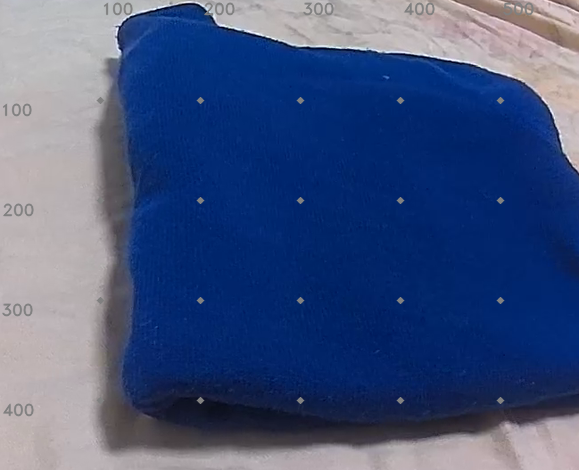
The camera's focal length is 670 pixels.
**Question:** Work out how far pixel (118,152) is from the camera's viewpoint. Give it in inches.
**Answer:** 11.7 inches

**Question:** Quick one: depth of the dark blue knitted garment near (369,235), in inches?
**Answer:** 8.5 inches

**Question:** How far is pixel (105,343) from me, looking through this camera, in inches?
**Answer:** 7.7 inches

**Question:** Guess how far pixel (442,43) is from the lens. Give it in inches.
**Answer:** 20.7 inches

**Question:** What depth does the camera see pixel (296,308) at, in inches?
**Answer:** 7.2 inches

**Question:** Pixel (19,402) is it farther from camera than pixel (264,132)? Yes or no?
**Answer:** no

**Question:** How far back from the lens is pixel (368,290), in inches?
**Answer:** 7.7 inches

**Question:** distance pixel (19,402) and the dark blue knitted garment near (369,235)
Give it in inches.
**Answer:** 4.7 inches

